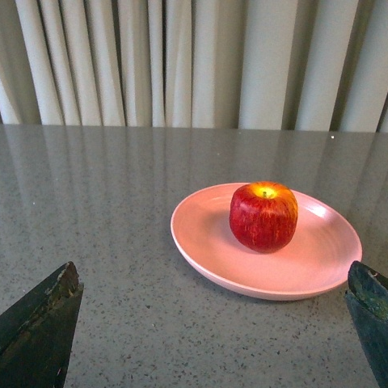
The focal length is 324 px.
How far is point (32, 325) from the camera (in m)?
0.07
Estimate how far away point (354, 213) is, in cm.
42.7
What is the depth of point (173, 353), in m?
0.24
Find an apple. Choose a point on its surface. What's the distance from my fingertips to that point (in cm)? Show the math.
Where the fingertips would meet: pixel (206, 266), depth ≈ 10.2 cm
Apple: pixel (264, 216), depth ≈ 30.2 cm
Forward = object depth − fingertip depth = 30.2 − 10.2 = 20.0 cm
Right of the fingertips ≈ 7.1 cm
Down from the fingertips ≈ -0.5 cm
Total distance = √(forward² + right² + down²) = √(20.0² + 7.1² + (-0.5)²) = 21.2 cm
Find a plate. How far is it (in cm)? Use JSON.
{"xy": [203, 243], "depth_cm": 35.2}
